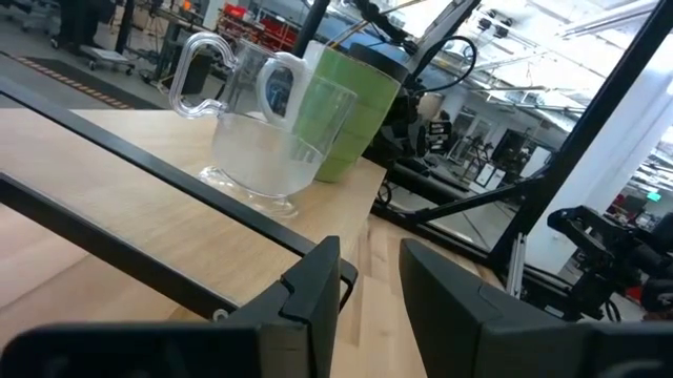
Q: Find the distance between the surface at (378, 347) and the camera. (in m)
A: 0.308
Q: Find the distance between the surface at (598, 151) and the camera. (in m)
A: 3.281
Q: Find the distance between the surface at (508, 84) and the camera. (in m)
A: 4.177
Q: Find the distance between the surface at (643, 191) and the camera. (in m)
A: 3.569
Q: Find the distance between the surface at (417, 194) and the camera. (in m)
A: 0.780
Q: Find the distance between the surface at (439, 354) and the camera. (in m)
A: 0.075
